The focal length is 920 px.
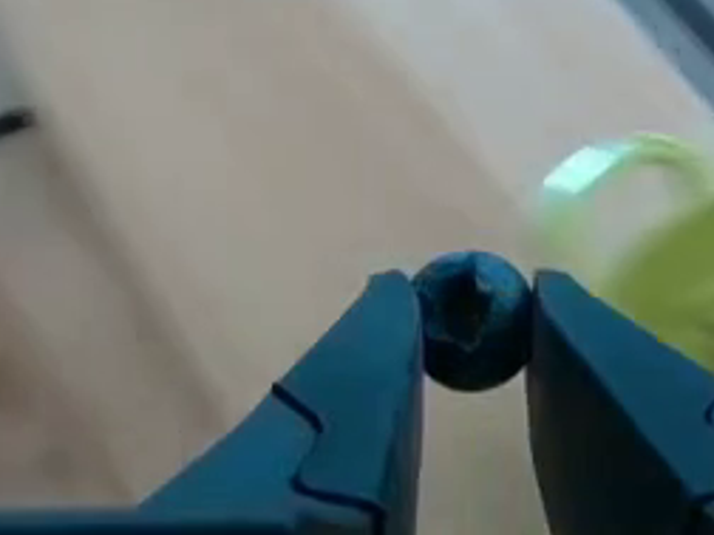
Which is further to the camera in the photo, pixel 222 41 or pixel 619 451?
pixel 222 41

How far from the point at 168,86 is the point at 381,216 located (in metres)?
0.07

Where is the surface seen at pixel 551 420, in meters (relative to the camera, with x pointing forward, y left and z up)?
(0.091, -0.019, -0.015)

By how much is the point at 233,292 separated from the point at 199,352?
1.9 cm

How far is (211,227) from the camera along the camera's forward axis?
0.850ft

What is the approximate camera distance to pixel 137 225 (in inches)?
10.04

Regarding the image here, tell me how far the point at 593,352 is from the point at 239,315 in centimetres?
17.6

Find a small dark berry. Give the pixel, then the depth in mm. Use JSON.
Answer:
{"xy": [474, 315], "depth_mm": 104}

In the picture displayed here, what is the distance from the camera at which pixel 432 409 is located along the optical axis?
0.25 metres

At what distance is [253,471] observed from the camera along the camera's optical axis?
0.215ft

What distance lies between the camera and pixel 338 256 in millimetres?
263

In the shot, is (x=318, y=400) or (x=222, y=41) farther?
(x=222, y=41)

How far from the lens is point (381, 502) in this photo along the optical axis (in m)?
0.07

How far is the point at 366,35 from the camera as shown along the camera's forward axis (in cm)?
29.6

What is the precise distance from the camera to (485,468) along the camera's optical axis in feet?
0.81

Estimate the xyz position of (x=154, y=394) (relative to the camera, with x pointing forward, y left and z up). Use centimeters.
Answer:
(38.5, 8.1, -5.0)

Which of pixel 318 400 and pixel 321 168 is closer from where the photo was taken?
pixel 318 400
